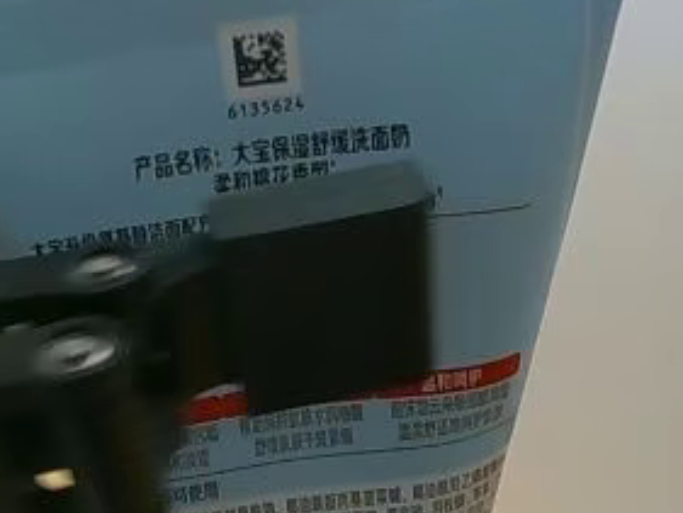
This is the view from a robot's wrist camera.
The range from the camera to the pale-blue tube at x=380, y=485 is 11.6 cm.
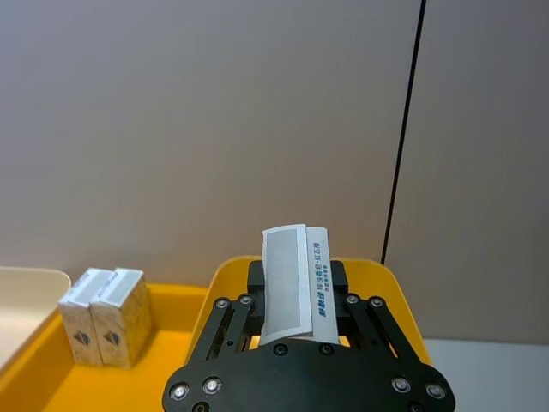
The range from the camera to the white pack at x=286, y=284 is 15.2 cm.
